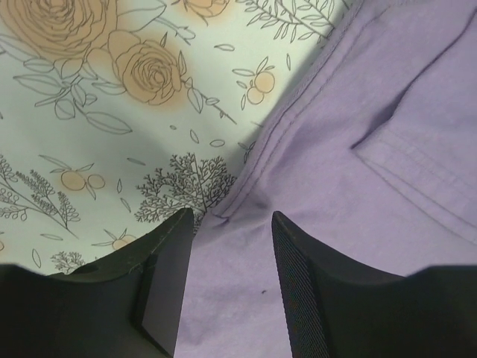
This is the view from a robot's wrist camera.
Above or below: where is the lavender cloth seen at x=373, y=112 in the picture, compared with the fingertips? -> above
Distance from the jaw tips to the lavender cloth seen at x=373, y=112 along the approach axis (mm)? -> 46 mm
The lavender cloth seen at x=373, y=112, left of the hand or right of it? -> right
